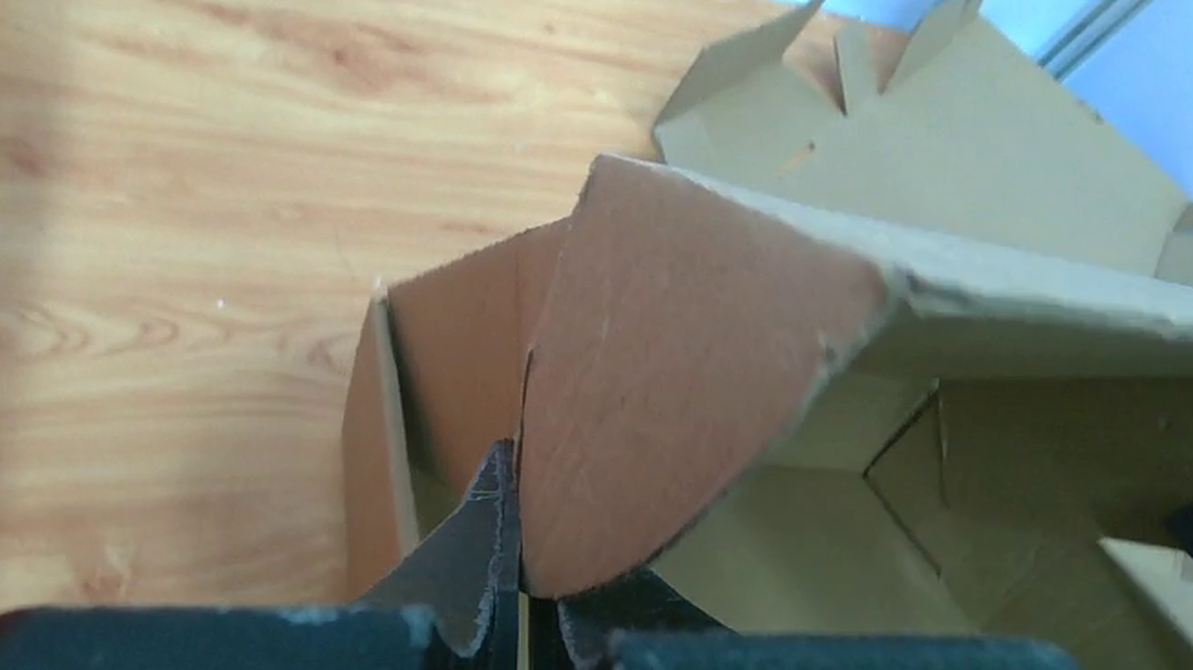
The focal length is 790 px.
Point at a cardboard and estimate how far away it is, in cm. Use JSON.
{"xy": [972, 154], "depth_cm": 60.5}
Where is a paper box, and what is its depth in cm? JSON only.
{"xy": [651, 358], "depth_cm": 8.9}
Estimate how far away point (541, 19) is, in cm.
48.5
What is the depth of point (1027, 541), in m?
0.28
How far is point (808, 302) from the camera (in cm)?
6.9
